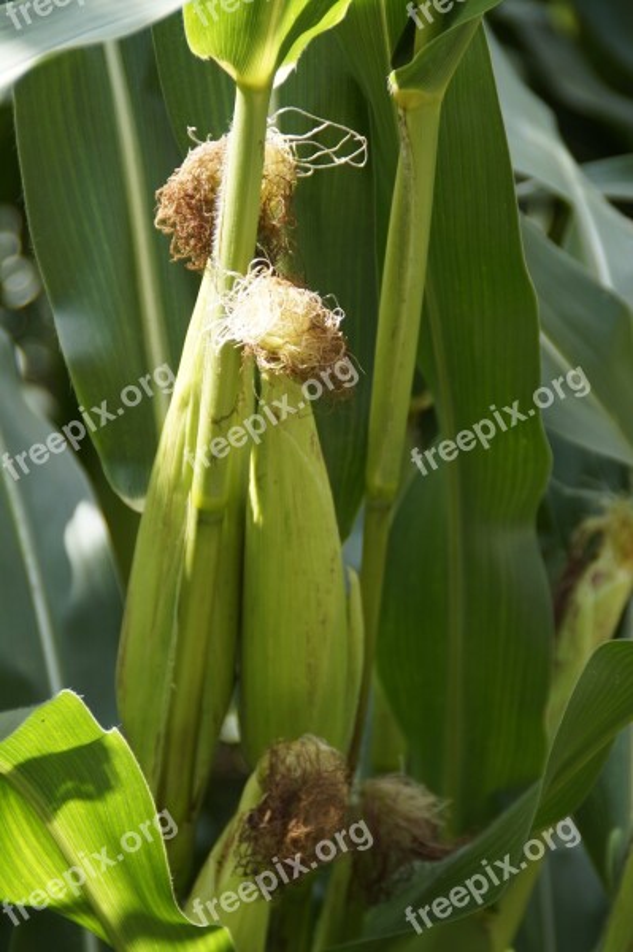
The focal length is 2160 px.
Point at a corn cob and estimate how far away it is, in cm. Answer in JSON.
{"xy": [294, 591], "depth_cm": 124.5}
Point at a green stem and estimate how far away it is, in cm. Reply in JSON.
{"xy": [207, 430], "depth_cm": 119.7}
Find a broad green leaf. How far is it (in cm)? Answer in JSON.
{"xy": [475, 492], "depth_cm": 145.2}
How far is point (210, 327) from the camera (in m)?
1.206
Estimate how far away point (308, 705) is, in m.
1.270
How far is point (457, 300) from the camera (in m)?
1.399
